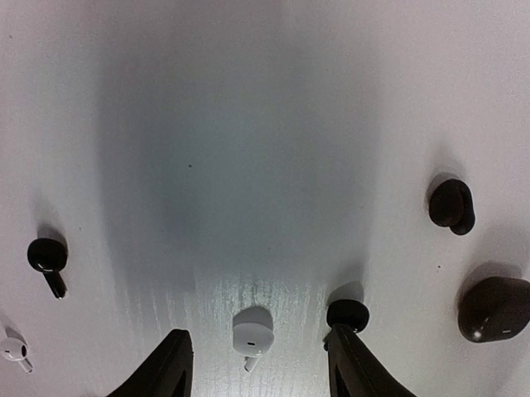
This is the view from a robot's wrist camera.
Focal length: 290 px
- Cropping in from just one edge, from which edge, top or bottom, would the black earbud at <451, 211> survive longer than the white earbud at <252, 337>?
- bottom
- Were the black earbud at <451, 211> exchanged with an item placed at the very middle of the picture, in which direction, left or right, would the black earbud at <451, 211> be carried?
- left
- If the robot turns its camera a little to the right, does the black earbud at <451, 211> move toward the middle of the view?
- yes
